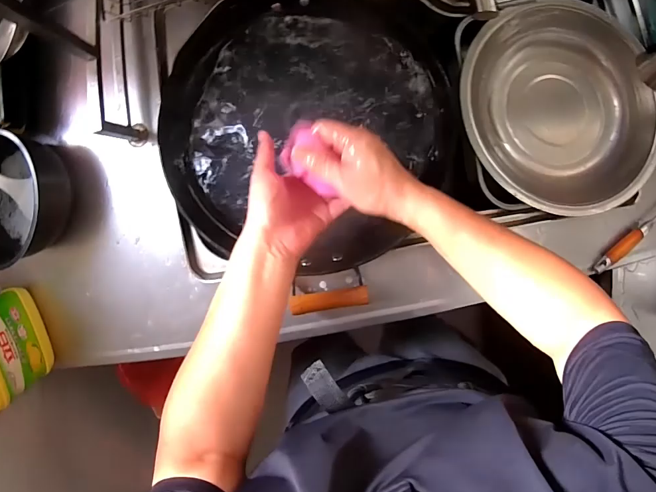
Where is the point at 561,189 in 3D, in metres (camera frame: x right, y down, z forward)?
(0.361, -0.089, 0.553)

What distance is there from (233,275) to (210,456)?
18.1 cm

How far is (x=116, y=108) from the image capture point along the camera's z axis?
45.0 centimetres

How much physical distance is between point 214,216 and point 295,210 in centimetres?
14.5

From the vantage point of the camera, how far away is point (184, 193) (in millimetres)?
515

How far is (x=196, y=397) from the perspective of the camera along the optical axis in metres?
0.336

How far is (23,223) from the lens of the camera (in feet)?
1.597

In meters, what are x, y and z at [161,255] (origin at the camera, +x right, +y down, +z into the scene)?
(-0.231, 0.013, 0.534)

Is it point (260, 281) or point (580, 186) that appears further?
point (580, 186)

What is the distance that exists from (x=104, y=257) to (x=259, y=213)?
0.905 ft

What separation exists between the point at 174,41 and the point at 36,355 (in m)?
0.502

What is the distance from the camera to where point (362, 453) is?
296 mm

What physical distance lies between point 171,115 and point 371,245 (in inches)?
12.62

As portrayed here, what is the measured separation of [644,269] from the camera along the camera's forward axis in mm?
583

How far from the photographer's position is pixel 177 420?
33.4 centimetres

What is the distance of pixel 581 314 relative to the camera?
32.9cm

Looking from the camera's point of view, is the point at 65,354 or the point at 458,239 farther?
the point at 65,354

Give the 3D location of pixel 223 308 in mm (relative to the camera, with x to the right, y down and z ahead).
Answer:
(-102, 60, 385)

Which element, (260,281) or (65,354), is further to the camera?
(65,354)

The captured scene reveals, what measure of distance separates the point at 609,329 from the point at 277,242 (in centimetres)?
33.8

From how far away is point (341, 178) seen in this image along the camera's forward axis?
0.392 metres
